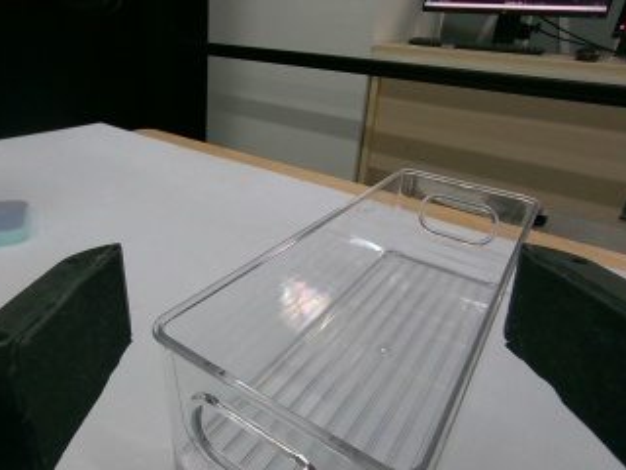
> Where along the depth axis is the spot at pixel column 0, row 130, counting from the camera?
I'd estimate 110.5 cm.
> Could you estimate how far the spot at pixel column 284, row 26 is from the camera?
150.4 cm or so.
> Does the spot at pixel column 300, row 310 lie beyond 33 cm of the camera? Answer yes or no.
no
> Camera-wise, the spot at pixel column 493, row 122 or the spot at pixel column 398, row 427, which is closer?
The spot at pixel column 398, row 427, I think.
